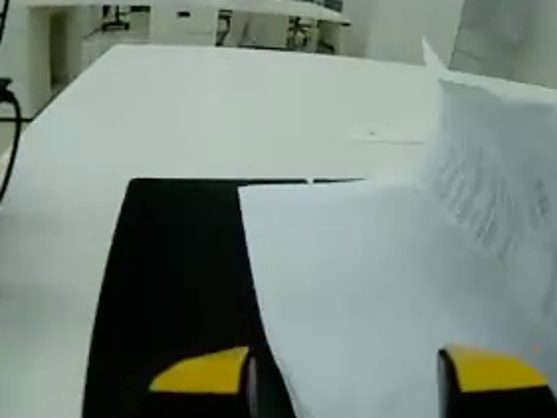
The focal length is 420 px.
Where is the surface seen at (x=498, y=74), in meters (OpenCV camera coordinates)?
(1.861, -1.135, 3.059)

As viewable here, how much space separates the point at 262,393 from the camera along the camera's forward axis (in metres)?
0.217

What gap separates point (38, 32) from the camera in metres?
2.097

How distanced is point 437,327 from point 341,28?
10.403 feet

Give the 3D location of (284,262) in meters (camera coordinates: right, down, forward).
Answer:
(0.004, 0.041, 0.316)

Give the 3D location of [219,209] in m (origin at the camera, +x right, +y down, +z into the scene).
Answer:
(-0.054, 0.001, 0.373)

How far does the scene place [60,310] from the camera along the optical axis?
0.812ft

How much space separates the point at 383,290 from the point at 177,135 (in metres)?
0.331

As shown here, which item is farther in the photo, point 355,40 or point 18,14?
point 355,40

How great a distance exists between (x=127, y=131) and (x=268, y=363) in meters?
0.375

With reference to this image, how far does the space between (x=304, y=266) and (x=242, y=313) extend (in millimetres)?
66

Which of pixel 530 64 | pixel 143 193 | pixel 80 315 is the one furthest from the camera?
pixel 530 64

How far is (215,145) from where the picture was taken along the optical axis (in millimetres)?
488

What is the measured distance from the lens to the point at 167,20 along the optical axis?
6.861 ft

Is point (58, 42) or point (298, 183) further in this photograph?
point (58, 42)

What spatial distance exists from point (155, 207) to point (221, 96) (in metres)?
0.350

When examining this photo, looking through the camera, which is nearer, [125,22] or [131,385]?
[131,385]

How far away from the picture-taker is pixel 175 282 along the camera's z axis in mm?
287

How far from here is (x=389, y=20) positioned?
8.530 ft

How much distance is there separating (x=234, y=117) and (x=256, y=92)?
0.143 m

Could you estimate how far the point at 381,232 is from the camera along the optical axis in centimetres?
35.3

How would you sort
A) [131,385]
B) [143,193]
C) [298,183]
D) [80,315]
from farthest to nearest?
[298,183]
[143,193]
[80,315]
[131,385]

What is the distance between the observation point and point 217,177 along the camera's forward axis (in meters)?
0.424
